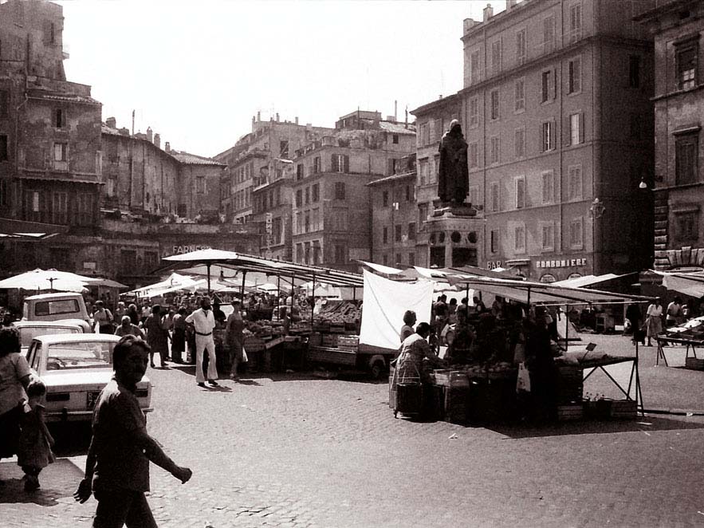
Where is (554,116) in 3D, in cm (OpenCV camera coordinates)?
(1118, -812, 4475)

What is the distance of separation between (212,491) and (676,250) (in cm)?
3278

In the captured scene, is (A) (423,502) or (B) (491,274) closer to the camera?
(A) (423,502)

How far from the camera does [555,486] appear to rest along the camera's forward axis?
7992mm

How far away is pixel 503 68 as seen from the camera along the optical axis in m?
49.3

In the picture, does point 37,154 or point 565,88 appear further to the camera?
point 37,154

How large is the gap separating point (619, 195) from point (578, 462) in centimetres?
3521

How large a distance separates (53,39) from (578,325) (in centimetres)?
4929

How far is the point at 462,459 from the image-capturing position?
9.40 m

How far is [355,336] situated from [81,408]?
367 inches

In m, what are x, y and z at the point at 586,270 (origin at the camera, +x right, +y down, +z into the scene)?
(12.11, 0.35, 41.92)

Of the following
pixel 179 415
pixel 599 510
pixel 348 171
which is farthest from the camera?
pixel 348 171

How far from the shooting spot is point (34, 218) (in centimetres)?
5755

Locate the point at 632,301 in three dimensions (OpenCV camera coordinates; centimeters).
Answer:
(442, 60, 1279)

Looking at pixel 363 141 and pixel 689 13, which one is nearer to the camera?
pixel 689 13

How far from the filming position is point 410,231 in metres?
65.1

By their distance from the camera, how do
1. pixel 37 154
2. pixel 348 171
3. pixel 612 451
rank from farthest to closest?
pixel 348 171, pixel 37 154, pixel 612 451

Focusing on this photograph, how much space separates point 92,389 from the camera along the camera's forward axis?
10230 millimetres

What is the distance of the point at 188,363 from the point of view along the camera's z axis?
2267 centimetres

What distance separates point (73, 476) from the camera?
340 inches

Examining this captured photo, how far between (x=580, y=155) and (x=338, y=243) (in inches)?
1314

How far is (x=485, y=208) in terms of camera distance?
50.2m

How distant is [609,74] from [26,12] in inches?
1773
